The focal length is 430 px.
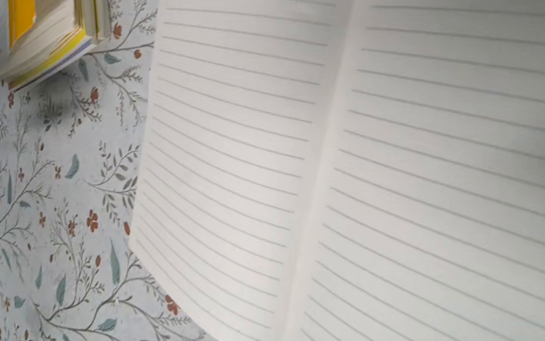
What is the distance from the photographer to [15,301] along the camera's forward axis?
1.407 feet

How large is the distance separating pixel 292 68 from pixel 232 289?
0.383ft

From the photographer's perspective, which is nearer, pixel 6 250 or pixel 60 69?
pixel 60 69

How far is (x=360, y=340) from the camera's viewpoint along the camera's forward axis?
199mm

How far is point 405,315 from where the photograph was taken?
18.7cm

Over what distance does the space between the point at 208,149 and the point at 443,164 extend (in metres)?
0.125

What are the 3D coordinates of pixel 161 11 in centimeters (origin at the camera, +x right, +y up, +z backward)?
(-7.4, 9.7, -26.6)

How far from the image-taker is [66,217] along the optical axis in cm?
35.5

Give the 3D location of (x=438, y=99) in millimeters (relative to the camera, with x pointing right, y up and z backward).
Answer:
(61, 26, -174)

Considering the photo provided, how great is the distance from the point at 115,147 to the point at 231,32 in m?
0.133

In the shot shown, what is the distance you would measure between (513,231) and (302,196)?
0.083 m

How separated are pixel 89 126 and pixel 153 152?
88 millimetres

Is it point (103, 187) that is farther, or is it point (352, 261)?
point (103, 187)

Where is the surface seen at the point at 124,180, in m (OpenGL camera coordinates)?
(-0.109, -0.006, -0.301)

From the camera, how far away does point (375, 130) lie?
0.190 metres

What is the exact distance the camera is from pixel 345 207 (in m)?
0.199

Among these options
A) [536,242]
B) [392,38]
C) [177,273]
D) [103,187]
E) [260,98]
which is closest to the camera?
[536,242]

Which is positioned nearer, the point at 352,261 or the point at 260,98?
the point at 352,261

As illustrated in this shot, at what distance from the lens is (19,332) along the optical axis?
0.425 meters

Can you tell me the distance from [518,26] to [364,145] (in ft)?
0.219

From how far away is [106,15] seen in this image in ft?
0.984

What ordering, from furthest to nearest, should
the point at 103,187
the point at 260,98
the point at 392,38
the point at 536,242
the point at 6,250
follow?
the point at 6,250
the point at 103,187
the point at 260,98
the point at 392,38
the point at 536,242

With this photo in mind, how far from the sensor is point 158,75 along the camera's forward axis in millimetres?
271
